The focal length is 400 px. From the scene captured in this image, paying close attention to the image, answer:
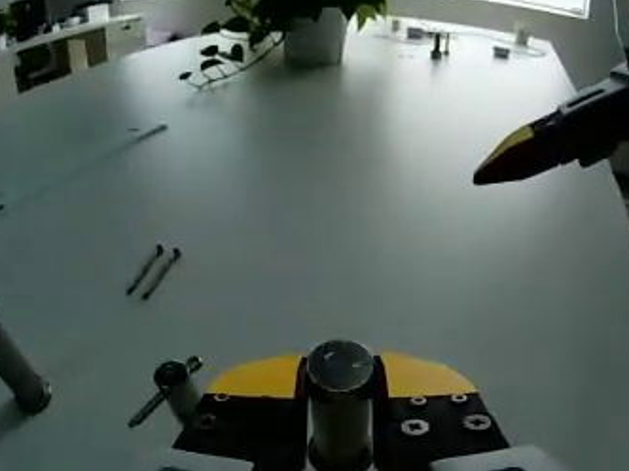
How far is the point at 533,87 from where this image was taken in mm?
704

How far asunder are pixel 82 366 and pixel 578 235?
39.2cm

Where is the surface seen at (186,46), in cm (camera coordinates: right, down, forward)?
(-38.9, -55.2, 105.3)

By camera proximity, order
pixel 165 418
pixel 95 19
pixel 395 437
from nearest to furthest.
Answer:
pixel 395 437, pixel 165 418, pixel 95 19

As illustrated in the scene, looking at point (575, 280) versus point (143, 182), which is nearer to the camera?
point (575, 280)

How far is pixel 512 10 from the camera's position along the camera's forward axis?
1736mm

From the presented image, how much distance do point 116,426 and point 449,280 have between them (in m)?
0.228

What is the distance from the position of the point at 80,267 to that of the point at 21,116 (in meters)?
0.551

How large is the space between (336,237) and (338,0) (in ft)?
1.787

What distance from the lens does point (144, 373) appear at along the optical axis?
0.204 meters

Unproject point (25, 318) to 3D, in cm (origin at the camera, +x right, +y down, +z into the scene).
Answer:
(-20.2, 6.6, 22.4)

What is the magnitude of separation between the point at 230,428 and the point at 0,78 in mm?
2899

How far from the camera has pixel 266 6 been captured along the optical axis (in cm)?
67.8

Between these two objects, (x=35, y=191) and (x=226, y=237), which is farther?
(x=35, y=191)

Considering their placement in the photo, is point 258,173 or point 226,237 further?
point 258,173

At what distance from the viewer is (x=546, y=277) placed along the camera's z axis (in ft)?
0.864

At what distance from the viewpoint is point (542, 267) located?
0.271 metres

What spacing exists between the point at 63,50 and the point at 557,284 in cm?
392.8

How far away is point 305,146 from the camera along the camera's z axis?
44.8 centimetres

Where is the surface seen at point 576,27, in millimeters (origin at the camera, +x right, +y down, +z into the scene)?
(1414, -1073, 1592)

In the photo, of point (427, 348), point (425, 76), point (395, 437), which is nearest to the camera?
point (395, 437)

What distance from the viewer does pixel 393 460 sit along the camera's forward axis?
0.067m

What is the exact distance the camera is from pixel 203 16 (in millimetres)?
2802
